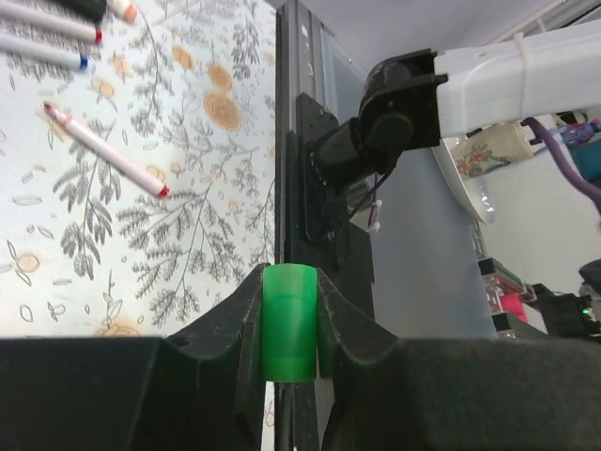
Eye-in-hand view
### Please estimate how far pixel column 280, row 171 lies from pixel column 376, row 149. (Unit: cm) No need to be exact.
I get 9 centimeters.

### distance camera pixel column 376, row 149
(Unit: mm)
About 335 millimeters from the camera.

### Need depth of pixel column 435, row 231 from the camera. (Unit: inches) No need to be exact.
It's about 24 inches away.

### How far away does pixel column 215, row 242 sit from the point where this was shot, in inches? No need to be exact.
Around 11 inches.

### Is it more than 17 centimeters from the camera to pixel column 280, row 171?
Yes.

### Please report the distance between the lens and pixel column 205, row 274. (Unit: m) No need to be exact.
Around 0.26 meters.

